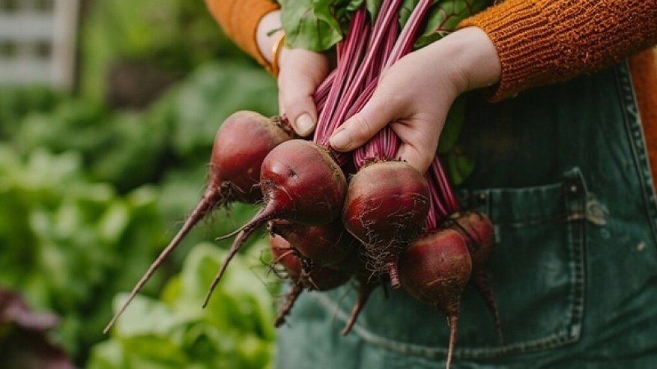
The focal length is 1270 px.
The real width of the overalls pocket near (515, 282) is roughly 19.9 cm.
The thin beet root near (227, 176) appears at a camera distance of 102.1 cm.
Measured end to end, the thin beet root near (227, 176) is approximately 21.6 cm.
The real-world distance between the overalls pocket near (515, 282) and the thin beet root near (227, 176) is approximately 26.0 cm.
